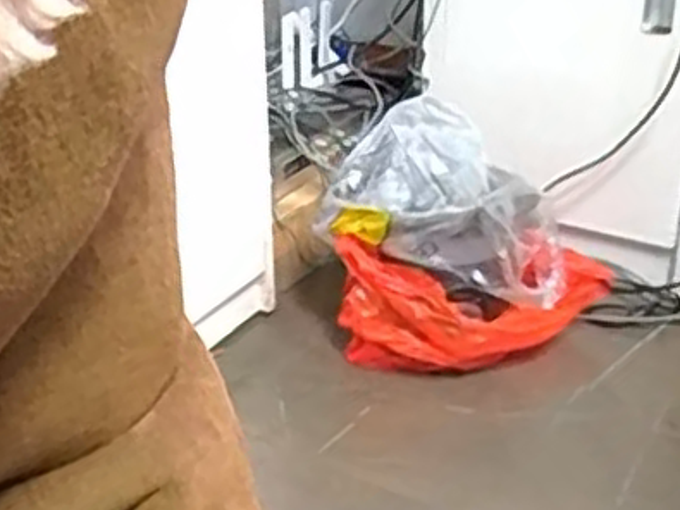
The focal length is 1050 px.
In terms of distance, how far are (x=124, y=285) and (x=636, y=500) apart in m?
1.049

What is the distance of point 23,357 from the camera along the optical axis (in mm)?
262

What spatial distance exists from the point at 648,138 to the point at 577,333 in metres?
0.288

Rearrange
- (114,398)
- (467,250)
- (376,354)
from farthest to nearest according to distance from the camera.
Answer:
(376,354)
(467,250)
(114,398)

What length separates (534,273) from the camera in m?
1.338

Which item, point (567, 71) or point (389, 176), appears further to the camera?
point (567, 71)

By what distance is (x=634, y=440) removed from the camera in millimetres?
1309

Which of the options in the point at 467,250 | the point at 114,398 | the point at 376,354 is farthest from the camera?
the point at 376,354

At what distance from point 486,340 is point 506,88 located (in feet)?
1.432

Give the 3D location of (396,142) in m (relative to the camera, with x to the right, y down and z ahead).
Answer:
(0.071, -0.141, 1.318)

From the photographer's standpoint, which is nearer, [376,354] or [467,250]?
[467,250]

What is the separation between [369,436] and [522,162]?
0.551 meters

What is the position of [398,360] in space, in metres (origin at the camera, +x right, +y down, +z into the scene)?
(0.077, 0.139, 1.383)

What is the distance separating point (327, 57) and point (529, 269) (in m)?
0.619

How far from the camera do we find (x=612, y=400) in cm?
138.4

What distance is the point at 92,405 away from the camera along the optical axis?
0.288m

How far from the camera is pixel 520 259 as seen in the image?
1286 mm

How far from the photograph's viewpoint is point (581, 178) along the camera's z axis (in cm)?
155.3

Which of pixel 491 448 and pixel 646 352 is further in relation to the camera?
pixel 646 352

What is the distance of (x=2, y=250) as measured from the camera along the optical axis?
0.708 ft

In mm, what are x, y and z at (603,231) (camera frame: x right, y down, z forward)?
(384, -34, 1549)

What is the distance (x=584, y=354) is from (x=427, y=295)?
0.949ft

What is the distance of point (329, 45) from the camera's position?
5.798 feet
